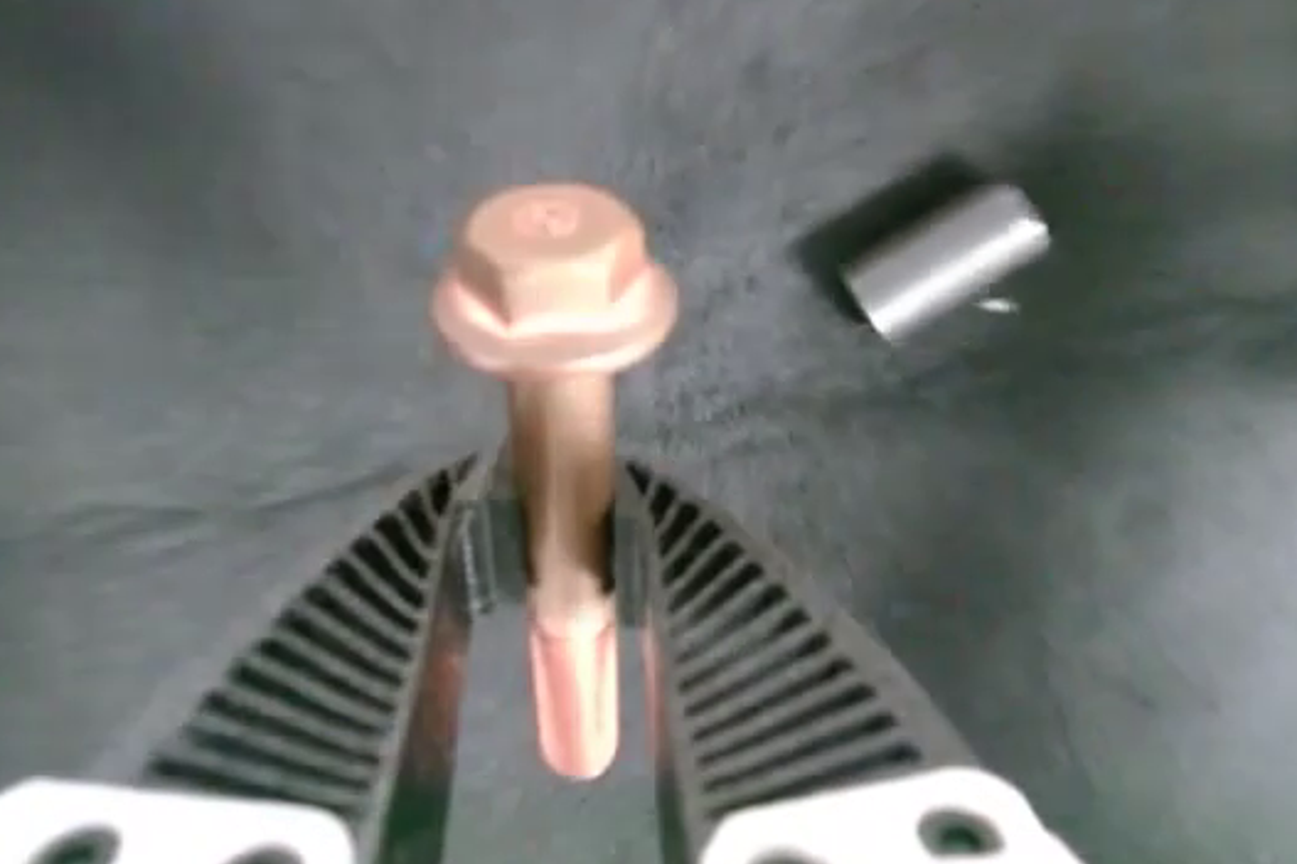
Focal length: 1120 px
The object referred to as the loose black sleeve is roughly 3 cm long.
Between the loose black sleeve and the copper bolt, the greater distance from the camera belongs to the loose black sleeve.
